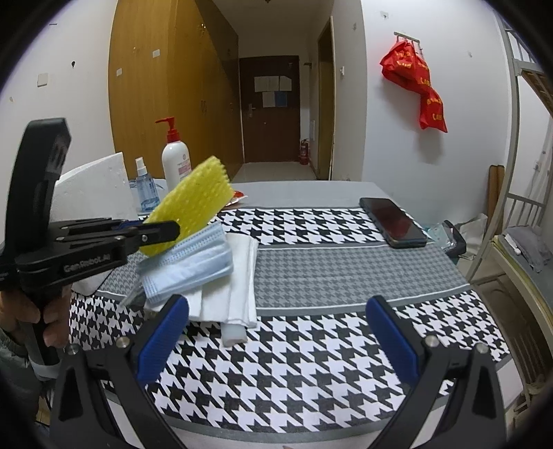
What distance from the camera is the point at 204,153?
1.888 metres

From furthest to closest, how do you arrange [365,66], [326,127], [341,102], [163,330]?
1. [326,127]
2. [341,102]
3. [365,66]
4. [163,330]

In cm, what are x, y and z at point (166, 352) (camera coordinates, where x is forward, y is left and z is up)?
(7.5, 5.0, -5.3)

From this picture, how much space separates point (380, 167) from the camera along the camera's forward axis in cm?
121.4

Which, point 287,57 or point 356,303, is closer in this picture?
point 356,303

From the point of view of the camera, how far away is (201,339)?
177mm

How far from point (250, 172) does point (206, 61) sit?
1956 mm

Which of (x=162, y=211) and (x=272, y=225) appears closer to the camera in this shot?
(x=162, y=211)

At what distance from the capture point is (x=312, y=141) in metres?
3.054

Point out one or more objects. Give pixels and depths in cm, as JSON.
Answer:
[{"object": "blue spray bottle", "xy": [145, 190], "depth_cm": 41.3}, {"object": "houndstooth tablecloth", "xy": [310, 363], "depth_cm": 15.7}, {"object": "dark phone", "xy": [392, 221], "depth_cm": 33.1}]

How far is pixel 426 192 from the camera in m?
1.272

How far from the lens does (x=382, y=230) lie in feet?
1.033

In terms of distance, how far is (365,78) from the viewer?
3.079 feet

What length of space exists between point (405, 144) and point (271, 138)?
9.477 feet

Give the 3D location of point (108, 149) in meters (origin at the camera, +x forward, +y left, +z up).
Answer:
(1.163, 1.326, 0.673)

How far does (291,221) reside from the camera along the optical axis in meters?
0.365

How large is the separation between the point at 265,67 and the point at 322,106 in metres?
1.596

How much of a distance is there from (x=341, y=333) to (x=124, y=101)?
1847mm
